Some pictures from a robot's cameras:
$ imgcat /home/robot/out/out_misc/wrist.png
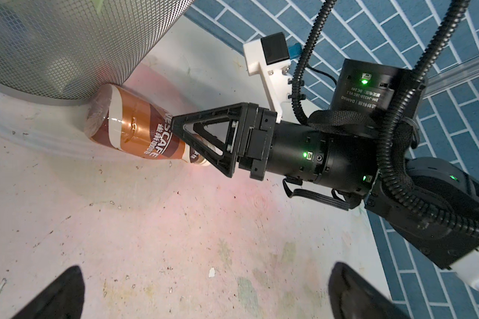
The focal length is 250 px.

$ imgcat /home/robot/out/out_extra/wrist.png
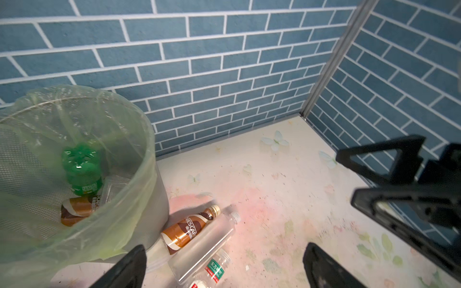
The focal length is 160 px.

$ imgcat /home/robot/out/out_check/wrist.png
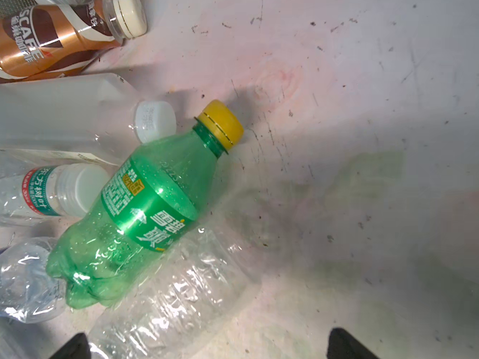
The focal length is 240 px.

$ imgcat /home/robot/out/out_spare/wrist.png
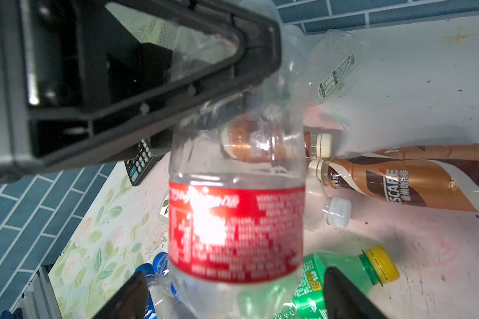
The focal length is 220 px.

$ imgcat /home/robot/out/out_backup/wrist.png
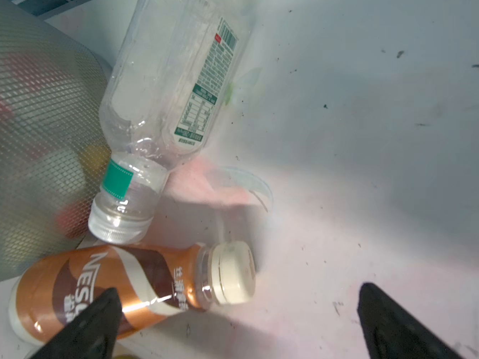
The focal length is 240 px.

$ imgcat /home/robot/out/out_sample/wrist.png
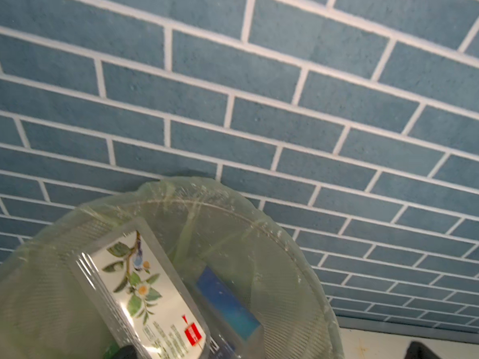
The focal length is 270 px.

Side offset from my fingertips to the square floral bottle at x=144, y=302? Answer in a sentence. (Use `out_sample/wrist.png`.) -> The left/right gap between the gripper fingers and the square floral bottle at x=144, y=302 measures 10.0 cm left.
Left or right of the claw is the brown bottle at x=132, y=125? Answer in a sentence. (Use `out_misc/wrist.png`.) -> In the photo, the brown bottle at x=132, y=125 is found to the left of the gripper.
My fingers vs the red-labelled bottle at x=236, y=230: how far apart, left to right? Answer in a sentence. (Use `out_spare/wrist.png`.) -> In the left-right direction, the red-labelled bottle at x=236, y=230 is displaced from the claw by 0.2 cm right.
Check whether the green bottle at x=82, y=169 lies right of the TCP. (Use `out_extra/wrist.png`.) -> No.
